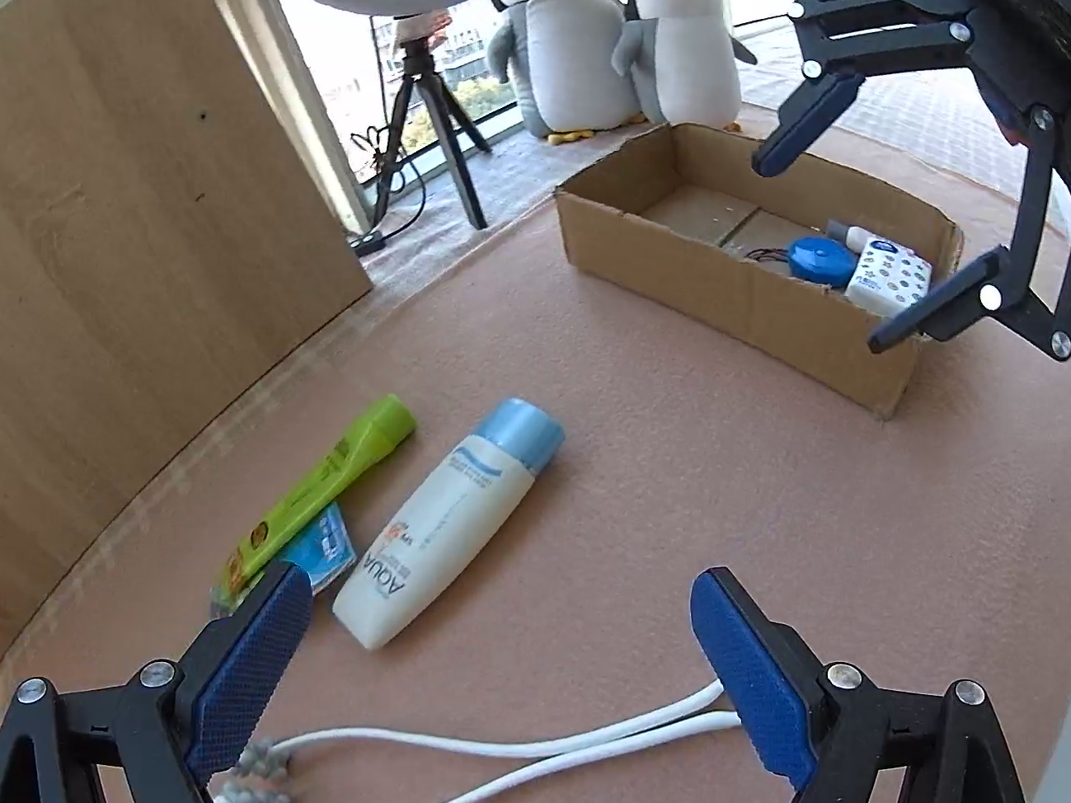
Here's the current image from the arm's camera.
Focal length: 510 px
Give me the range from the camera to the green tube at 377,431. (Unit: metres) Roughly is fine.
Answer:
About 0.28m
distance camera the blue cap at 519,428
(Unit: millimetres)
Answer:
About 251mm
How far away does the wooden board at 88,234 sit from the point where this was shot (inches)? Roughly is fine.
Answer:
About 11in
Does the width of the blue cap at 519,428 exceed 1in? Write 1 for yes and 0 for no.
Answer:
1
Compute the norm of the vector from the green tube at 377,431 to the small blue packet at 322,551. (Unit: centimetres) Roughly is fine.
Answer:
About 7cm
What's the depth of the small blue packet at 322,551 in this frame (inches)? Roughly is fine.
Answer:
About 10in
